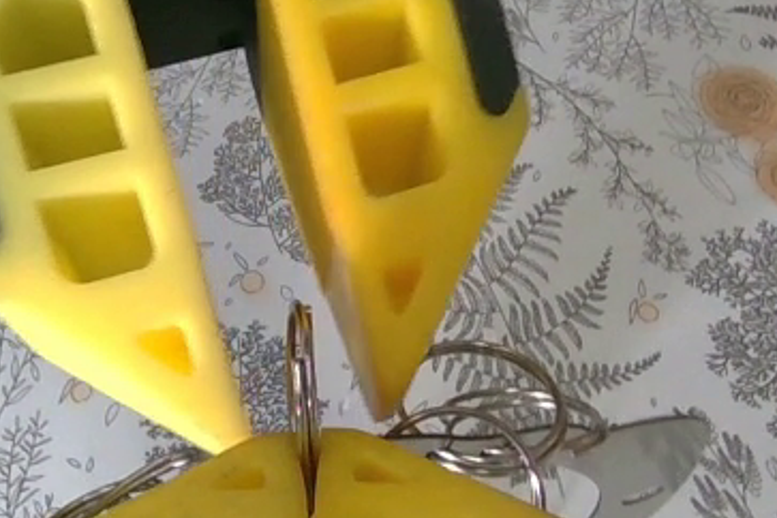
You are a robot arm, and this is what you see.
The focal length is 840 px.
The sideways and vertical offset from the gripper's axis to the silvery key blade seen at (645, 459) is 112 mm right and 129 mm down.
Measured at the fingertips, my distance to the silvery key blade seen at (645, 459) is 216 mm.
